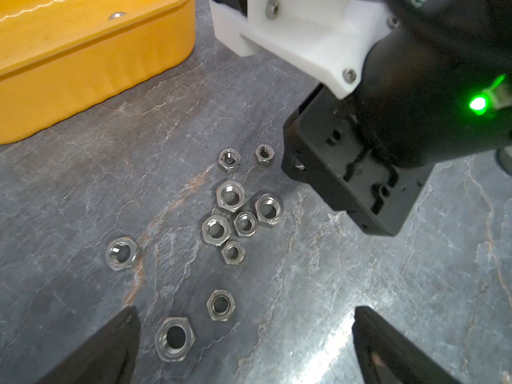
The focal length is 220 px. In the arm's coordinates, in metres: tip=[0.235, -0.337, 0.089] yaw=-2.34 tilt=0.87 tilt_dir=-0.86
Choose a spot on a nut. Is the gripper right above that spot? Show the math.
Nut: pixel (174, 336)
Where the gripper would land: (233, 307)
Error right in the picture ≈ -0.042 m
Error up in the picture ≈ -0.017 m
Picture right, in the arm's axes = (cos(yaw), sin(yaw)) = (cos(-2.34), sin(-2.34)) = (-0.696, -0.718)
Picture up, in the arm's axes = (-sin(yaw), cos(yaw)) = (0.718, -0.696)
Move = error right * picture right + error up * picture up = -0.042 * (-0.696, -0.718) + (-0.017) * (0.718, -0.696) = (0.017, 0.042) m
New position = tip + move = (0.235, -0.337) + (0.017, 0.042) = (0.252, -0.295) m
Length of the move = sqrt(0.017^2 + 0.042^2) = 0.045 m
Lined up (within 0.02 m)? 0.045 >= 0.02, so no
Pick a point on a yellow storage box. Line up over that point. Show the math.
Yellow storage box: pixel (26, 61)
Where the gripper would land: (233, 307)
Error right in the picture ≈ -0.138 m
Error up in the picture ≈ 0.135 m
Picture right, in the arm's axes = (cos(yaw), sin(yaw)) = (cos(-2.34), sin(-2.34)) = (-0.696, -0.718)
Picture up, in the arm's axes = (-sin(yaw), cos(yaw)) = (0.718, -0.696)
Move = error right * picture right + error up * picture up = -0.138 * (-0.696, -0.718) + 0.135 * (0.718, -0.696) = (0.193, 0.005) m
New position = tip + move = (0.235, -0.337) + (0.193, 0.005) = (0.428, -0.332) m
Length of the move = sqrt(0.193^2 + 0.005^2) = 0.193 m
Lined up to begin with (within 0.02 m)? 0.193 >= 0.02, so no
